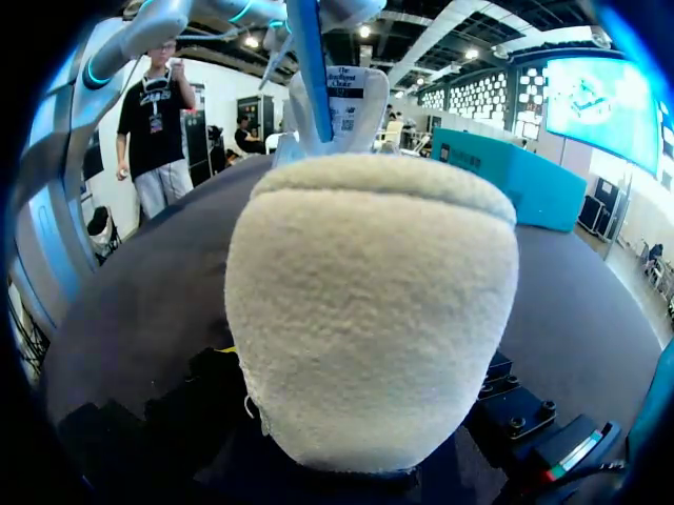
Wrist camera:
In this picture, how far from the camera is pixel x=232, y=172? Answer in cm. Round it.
About 55 centimeters.
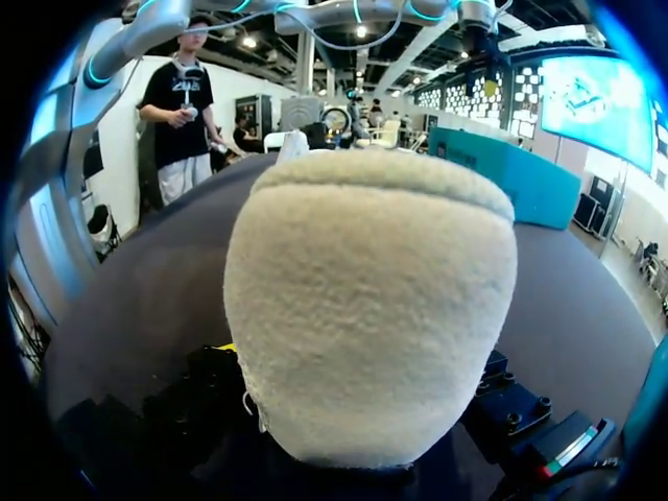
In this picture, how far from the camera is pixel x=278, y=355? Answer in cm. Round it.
About 4 centimeters.
